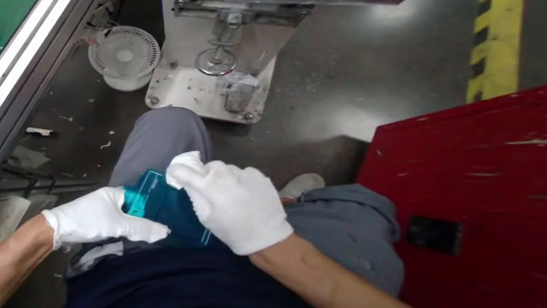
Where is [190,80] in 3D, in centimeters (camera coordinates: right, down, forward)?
(-25.2, -32.6, 101.9)

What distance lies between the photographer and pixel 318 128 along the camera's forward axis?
4.291 feet

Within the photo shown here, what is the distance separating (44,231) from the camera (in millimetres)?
279

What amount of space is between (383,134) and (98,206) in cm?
102.7

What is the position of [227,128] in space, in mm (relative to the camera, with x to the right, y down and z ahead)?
(-153, -117, 1181)

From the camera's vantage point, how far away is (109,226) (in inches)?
12.37

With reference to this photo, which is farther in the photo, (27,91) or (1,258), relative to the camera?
(27,91)

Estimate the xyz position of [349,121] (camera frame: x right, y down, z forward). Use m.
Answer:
(0.254, -0.166, 1.349)

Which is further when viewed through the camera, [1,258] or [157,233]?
[157,233]

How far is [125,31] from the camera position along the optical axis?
0.856 m

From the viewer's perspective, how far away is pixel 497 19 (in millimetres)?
1580

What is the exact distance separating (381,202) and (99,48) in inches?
36.22

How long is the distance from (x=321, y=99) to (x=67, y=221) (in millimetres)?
1163

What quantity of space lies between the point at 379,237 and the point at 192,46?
0.756 m

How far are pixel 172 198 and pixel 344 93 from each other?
3.563 feet

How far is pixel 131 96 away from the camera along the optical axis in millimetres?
1071

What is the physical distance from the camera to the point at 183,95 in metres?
1.007

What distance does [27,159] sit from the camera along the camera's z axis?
3.045ft

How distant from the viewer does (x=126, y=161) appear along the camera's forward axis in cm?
45.0

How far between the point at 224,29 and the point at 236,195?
437 millimetres
